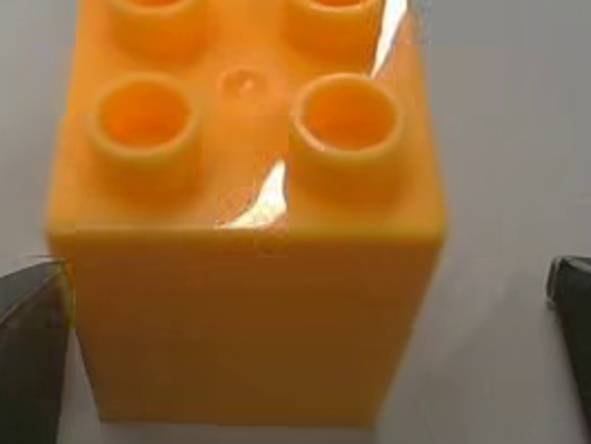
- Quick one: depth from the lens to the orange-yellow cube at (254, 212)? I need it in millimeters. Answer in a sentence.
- The orange-yellow cube at (254, 212) appears at a camera distance of 74 mm.
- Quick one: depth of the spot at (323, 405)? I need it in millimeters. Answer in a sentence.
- The spot at (323, 405) appears at a camera distance of 93 mm.
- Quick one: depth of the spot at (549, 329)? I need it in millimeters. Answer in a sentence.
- The spot at (549, 329) appears at a camera distance of 105 mm.
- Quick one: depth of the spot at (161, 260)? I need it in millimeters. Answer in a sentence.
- The spot at (161, 260) appears at a camera distance of 74 mm.
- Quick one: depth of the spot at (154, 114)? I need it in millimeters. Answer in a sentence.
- The spot at (154, 114) appears at a camera distance of 77 mm.
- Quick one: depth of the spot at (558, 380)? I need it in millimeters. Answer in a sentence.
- The spot at (558, 380) appears at a camera distance of 102 mm.
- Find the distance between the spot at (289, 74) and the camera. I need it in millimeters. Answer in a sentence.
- Judging by eye, the spot at (289, 74) is 84 mm from the camera.
